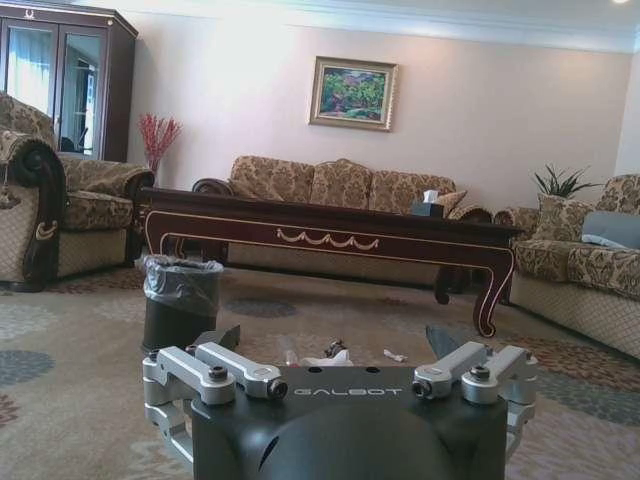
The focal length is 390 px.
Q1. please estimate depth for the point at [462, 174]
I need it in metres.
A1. About 3.77 m.

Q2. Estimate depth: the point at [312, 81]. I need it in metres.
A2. About 3.79 m.

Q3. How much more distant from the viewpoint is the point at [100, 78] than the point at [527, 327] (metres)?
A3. About 1.43 m.

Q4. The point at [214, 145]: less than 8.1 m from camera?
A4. Yep.

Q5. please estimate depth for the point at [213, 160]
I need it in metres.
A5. About 3.88 m.

